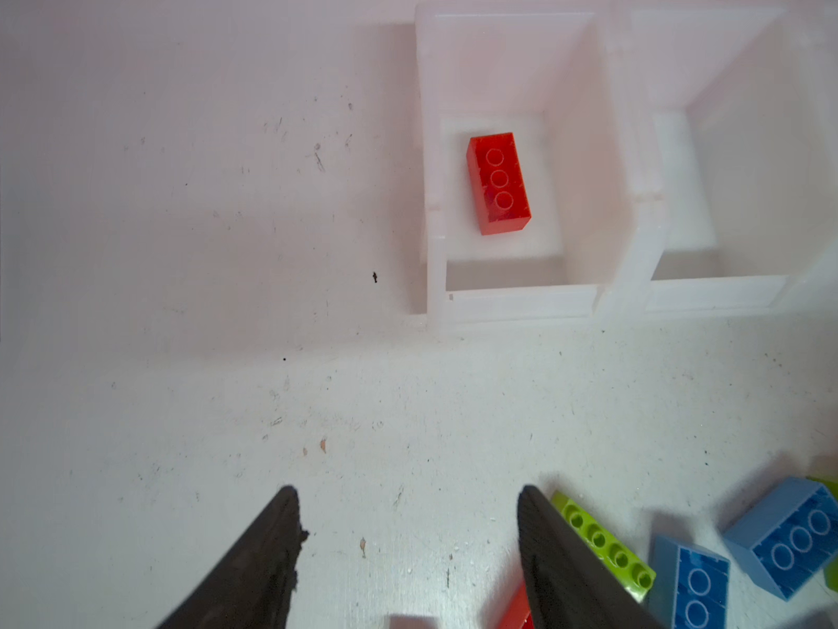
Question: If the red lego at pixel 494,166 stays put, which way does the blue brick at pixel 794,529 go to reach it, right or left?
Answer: Left

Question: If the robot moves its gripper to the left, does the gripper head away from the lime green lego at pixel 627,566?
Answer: Yes

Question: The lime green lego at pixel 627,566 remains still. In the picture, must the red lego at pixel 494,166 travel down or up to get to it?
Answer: Down

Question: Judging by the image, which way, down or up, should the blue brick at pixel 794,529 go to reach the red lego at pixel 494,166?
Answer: Up

